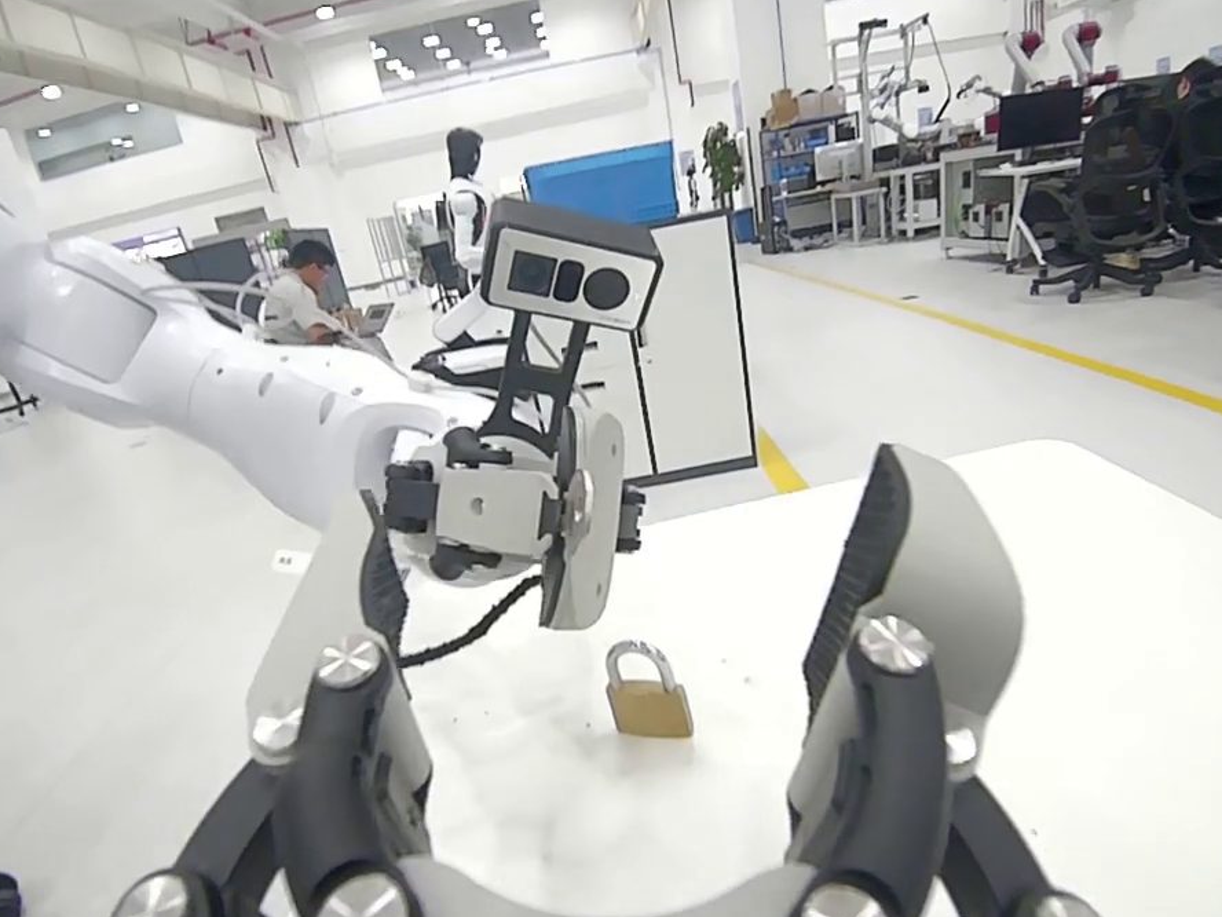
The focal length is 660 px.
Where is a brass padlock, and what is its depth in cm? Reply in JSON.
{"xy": [648, 709], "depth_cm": 36.6}
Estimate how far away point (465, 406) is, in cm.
37.4
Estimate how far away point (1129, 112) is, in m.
3.180
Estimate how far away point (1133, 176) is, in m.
3.230
